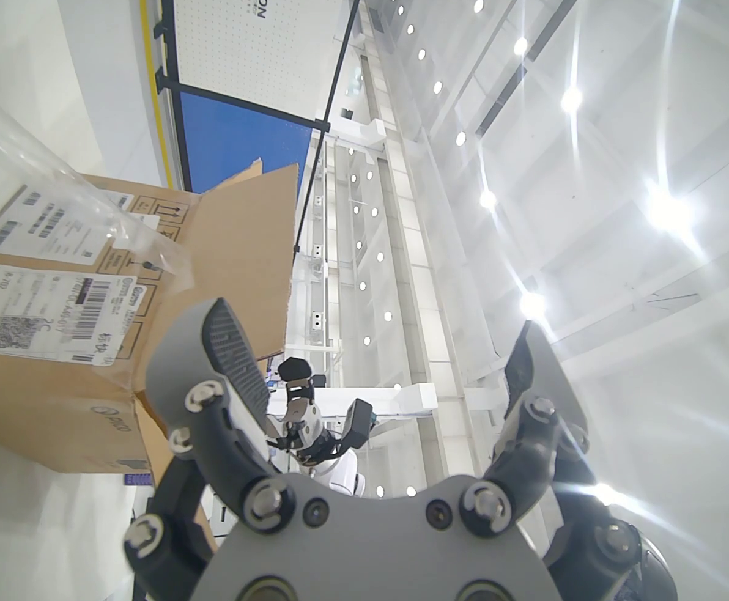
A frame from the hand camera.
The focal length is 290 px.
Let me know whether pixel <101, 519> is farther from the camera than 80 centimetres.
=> No
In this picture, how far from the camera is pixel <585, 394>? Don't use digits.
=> Three hundred fifty centimetres
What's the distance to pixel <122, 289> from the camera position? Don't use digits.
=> Twenty-four centimetres
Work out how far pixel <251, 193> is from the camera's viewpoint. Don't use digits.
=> Thirty centimetres
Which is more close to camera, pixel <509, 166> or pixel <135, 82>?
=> Pixel <135, 82>
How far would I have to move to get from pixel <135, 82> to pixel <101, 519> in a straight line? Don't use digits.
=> Two hundred twenty centimetres
